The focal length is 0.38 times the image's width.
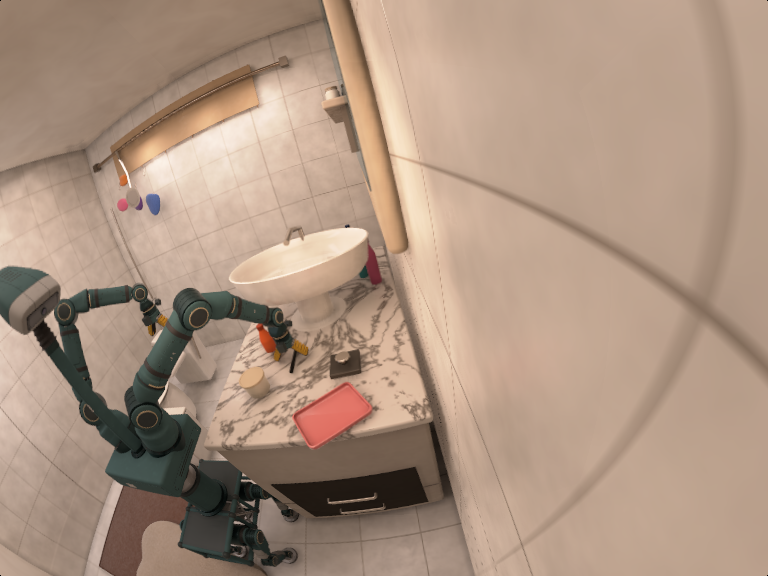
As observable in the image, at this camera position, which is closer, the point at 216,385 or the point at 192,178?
the point at 192,178

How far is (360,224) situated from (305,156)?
753 millimetres

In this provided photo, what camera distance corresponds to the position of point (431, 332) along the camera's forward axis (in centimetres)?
63.4

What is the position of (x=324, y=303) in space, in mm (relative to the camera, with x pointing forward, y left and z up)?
(1256, 263, -68)

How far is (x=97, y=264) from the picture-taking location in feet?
6.076

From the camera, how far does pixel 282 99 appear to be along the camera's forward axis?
1.861 metres

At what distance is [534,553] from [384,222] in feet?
1.957

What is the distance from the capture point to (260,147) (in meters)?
2.026

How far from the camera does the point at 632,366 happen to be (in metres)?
0.065

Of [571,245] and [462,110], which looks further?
[462,110]

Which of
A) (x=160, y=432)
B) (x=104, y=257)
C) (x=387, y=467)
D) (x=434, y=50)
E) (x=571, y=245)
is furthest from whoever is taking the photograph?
(x=104, y=257)

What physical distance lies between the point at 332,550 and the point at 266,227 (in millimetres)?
2416

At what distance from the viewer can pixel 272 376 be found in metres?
1.010

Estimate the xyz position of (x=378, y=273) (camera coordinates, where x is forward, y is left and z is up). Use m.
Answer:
(1.425, 0.027, 0.072)

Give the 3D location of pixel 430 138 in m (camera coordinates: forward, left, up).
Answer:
(0.230, -0.041, 0.132)

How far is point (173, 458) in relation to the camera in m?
0.632

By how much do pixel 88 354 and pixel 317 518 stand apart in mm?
2404

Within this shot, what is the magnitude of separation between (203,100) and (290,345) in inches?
86.85

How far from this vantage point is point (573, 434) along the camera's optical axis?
0.341 feet

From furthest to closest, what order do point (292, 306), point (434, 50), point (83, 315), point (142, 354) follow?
point (142, 354) > point (83, 315) > point (292, 306) > point (434, 50)

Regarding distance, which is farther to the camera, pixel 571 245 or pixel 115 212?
pixel 115 212

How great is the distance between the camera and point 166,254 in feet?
7.633

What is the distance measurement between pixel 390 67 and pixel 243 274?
1.191m
